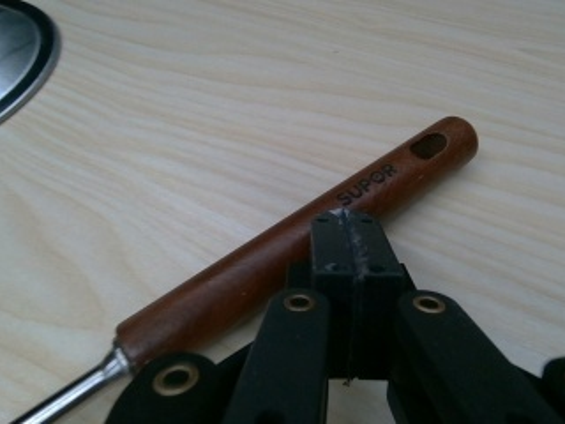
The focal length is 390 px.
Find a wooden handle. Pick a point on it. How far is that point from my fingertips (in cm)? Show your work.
Where the fingertips would meet: pixel (333, 234), depth ≈ 11.2 cm
Wooden handle: pixel (225, 294), depth ≈ 8.7 cm
Ahead = object depth − fingertip depth = 8.7 − 11.2 = -2.5 cm
Right of the fingertips ≈ -2.7 cm
Down from the fingertips ≈ 1.2 cm
Distance = √(ahead² + right² + down²) = √((-2.5)² + (-2.7)² + 1.2²) = 3.9 cm
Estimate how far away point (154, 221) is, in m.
0.13
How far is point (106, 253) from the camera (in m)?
0.12
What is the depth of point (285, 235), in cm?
9.4
